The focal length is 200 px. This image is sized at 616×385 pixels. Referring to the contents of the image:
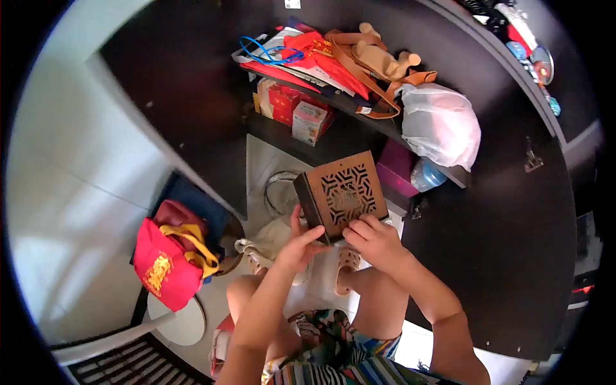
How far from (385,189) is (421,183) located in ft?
0.560

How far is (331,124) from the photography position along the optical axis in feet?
2.937

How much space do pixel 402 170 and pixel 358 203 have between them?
54.8 centimetres

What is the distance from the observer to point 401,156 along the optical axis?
77.3 cm

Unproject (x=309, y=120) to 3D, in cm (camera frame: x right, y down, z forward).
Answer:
(1.0, -28.0, 73.4)

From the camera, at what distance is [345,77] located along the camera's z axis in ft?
1.514

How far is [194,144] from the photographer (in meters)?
1.167

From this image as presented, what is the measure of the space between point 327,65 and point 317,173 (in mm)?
343

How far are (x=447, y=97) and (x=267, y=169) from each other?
2.524ft

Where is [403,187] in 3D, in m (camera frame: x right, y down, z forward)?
(0.451, -0.021, 0.851)

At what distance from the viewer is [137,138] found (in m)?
0.511

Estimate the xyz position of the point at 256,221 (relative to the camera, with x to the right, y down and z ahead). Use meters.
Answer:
(-0.214, 0.123, 0.821)

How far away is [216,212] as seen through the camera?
1.747 feet

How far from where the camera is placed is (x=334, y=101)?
1.648 ft

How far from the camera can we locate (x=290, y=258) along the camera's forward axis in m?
0.327

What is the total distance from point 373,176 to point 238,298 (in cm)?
34.8

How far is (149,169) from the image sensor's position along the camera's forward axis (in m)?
0.532
